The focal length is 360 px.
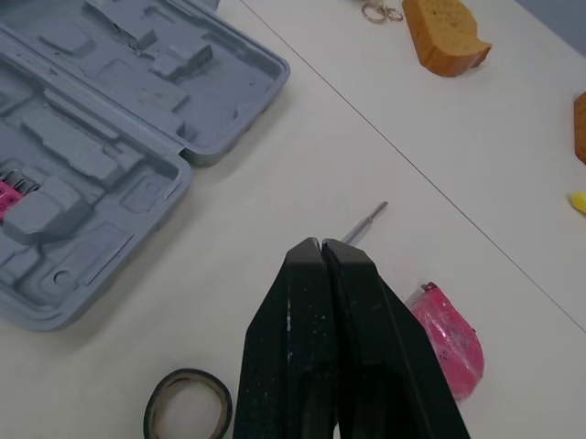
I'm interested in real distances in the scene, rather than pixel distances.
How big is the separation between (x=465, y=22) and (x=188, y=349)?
1.378ft

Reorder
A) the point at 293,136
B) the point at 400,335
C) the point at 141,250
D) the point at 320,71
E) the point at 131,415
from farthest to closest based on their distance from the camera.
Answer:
the point at 320,71, the point at 293,136, the point at 141,250, the point at 131,415, the point at 400,335

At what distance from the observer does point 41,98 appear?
0.229 m

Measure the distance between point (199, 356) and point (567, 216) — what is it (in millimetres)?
361

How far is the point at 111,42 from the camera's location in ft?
0.892

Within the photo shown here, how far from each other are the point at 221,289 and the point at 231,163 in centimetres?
9.3

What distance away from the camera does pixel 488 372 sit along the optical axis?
0.812ft

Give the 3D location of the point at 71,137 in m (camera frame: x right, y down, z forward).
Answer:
(-0.138, -0.052, 0.219)

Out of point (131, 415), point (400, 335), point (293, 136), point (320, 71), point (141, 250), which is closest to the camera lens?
point (400, 335)

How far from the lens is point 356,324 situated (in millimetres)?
62

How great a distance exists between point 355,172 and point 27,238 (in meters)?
0.223

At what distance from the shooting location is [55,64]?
0.238 metres

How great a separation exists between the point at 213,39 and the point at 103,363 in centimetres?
25.5

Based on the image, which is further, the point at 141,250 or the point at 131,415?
the point at 141,250

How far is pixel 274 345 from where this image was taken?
6.1cm

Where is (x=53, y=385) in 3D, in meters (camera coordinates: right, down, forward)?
(-0.120, 0.081, 0.175)

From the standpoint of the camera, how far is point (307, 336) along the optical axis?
0.197ft

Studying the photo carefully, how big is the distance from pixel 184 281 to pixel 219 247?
0.030 m

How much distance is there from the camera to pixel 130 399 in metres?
0.183

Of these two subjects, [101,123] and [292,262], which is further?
[101,123]

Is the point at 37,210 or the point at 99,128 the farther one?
the point at 99,128

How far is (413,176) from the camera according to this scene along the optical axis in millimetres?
309

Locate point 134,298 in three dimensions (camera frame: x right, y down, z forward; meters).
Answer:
(-0.091, 0.044, 0.202)
